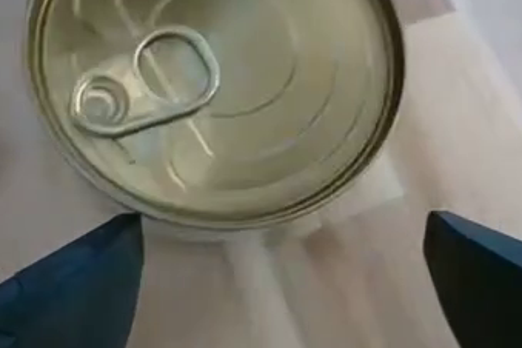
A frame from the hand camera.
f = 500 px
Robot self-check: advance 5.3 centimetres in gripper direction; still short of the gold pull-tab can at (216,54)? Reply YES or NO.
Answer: NO
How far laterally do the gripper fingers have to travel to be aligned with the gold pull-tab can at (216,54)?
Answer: 0.017 metres to the left
